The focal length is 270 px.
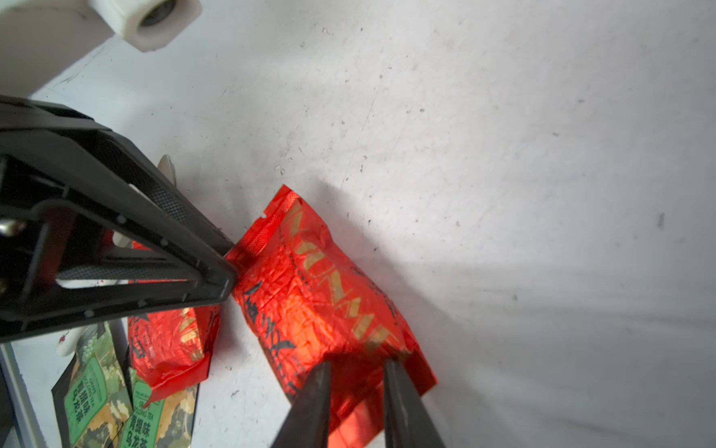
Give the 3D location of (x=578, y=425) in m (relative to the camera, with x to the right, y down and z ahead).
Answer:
(0.068, 0.058, 0.084)

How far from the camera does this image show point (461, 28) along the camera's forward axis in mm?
123

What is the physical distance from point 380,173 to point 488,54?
0.213 ft

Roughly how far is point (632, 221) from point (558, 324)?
38 millimetres

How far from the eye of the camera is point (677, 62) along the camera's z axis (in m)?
0.089

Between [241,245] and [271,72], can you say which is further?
[271,72]

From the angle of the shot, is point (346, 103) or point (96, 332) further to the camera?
point (96, 332)

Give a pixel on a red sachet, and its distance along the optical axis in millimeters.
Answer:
(314, 300), 97 millimeters

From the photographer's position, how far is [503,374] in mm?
94

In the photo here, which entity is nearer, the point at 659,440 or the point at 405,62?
the point at 659,440

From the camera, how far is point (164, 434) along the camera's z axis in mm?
154

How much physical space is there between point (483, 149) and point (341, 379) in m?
0.096

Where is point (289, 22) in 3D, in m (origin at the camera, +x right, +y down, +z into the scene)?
(-0.045, -0.122, 0.176)

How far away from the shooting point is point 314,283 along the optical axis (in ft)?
0.328

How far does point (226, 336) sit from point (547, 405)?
0.491 ft

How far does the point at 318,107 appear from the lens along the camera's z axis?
0.150 meters

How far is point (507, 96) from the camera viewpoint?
0.109m

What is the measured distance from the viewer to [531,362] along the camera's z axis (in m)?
0.092
